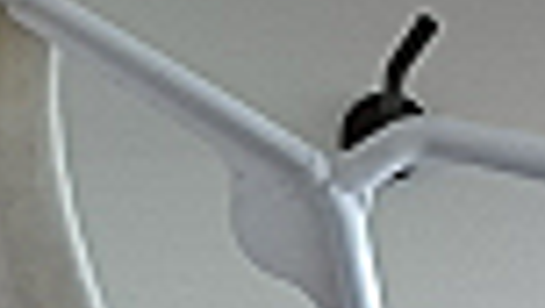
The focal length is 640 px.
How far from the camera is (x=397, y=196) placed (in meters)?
0.295

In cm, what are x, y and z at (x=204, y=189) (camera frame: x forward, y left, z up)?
(29.8, 3.2, -1.7)

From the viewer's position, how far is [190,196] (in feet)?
0.975

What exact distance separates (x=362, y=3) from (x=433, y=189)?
9.6cm

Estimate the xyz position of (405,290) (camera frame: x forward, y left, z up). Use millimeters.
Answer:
(284, -58, -60)

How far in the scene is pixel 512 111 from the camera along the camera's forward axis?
0.299m

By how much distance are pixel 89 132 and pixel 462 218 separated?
0.581 feet

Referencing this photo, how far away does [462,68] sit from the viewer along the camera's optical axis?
305 mm

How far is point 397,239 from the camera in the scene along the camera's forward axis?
0.291 m

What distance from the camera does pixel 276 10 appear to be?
316 mm

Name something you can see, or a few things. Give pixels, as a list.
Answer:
- black hook (397, 82)
- hanger (362, 268)

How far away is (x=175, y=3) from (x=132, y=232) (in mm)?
115

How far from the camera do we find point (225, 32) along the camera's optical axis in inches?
12.38

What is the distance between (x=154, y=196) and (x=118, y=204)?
0.017 metres

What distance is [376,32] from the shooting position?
311 millimetres
